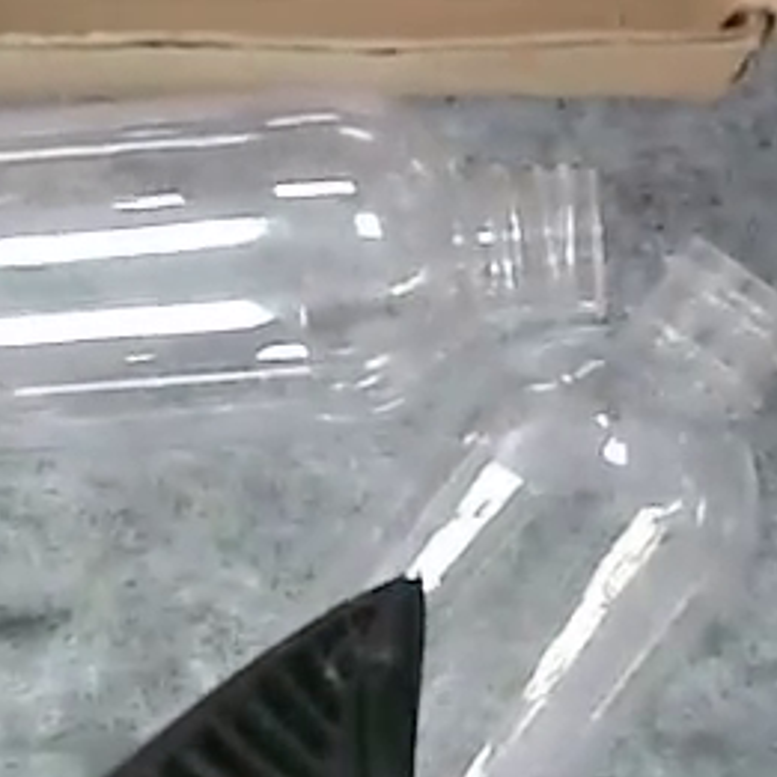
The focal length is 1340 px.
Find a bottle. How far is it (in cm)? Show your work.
Location: (587, 528)
Opposite edges: (391, 525), (622, 718)
Span in pixels = sqrt((622 - 391)^2 + (718 - 525)^2) = 301 px
Real span ≈ 4.2 cm
Distance from the camera = focal length * real span / span in pixels = 1340 * 4.2 / 301 = 18.7 cm
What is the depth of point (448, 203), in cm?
18.0
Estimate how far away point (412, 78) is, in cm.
15.6
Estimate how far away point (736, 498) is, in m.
0.183
